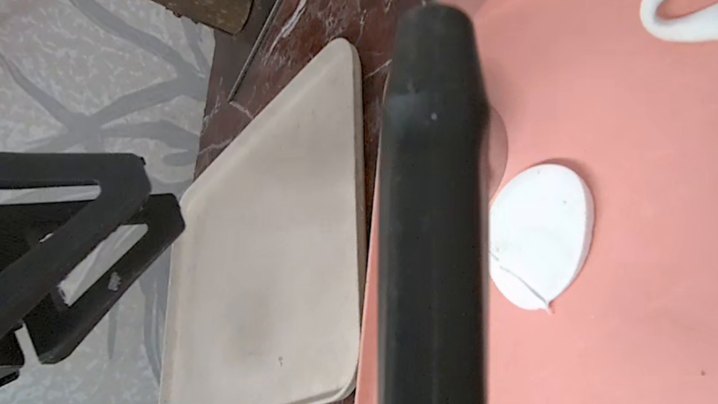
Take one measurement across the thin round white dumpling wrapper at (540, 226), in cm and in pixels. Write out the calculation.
True size ≈ 6.7 cm
Opposite edges: (540, 164), (540, 309)
Apparent size = 309 - 164 = 145 px
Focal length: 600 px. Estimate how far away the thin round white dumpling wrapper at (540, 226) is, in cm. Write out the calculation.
Depth = focal length * true size / apparent size = 600 * 6.7 / 145 = 27.7 cm
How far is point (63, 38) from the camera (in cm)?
72.4
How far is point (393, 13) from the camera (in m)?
0.453
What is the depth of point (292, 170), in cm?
52.6
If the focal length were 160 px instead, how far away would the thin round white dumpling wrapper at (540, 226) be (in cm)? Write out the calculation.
Depth = focal length * true size / apparent size = 160 * 6.7 / 145 = 7.4 cm
